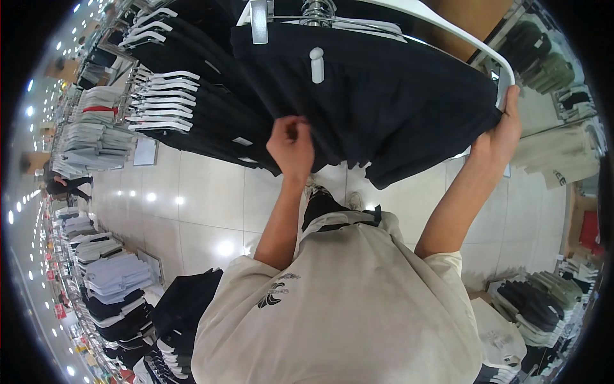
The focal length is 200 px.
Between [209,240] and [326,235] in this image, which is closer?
[326,235]

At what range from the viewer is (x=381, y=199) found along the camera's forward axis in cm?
145.2

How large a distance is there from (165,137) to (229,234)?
122.4cm

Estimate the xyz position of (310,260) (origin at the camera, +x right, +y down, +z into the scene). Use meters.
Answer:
(0.000, 0.101, 0.328)

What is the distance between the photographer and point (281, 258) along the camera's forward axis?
1.255 ft

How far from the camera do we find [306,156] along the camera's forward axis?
0.33 meters

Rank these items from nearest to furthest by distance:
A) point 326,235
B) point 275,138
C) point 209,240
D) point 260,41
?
point 260,41 → point 275,138 → point 326,235 → point 209,240

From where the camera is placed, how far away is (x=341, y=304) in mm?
223

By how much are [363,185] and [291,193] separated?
1.17 meters

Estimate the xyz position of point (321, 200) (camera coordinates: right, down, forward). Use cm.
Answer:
(4.3, -0.1, 80.2)

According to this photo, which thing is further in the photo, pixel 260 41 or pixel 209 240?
pixel 209 240

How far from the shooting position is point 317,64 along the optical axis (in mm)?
183

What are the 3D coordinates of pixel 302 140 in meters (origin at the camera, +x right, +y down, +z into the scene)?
(-0.014, -0.100, 0.315)

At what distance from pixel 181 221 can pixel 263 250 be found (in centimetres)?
174.1

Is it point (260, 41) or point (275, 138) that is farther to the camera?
point (275, 138)

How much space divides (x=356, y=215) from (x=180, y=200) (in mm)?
1792

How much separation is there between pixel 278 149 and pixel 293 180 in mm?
60

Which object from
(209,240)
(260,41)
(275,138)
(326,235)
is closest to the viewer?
(260,41)

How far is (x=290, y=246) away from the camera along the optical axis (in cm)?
39.9

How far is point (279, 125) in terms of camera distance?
1.008 feet

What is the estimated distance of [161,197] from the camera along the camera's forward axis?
1.73 meters

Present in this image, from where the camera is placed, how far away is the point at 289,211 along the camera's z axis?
1.179 feet

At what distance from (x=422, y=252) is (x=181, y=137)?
0.70 m
